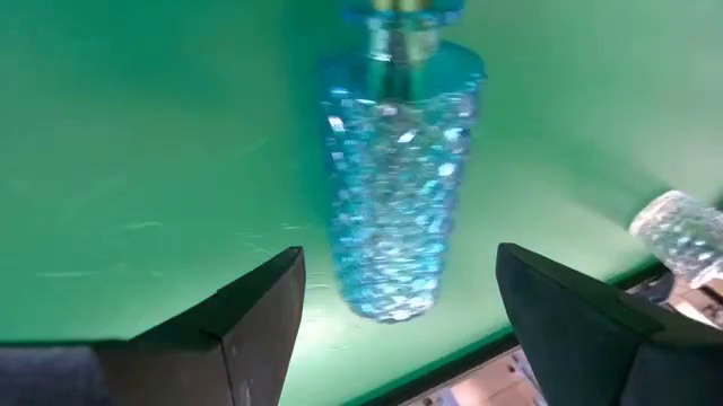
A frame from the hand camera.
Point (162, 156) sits 130 mm from the camera.
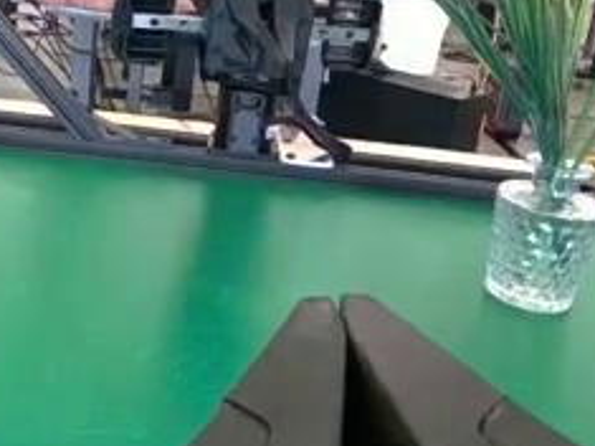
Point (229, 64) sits 572 mm from the camera.
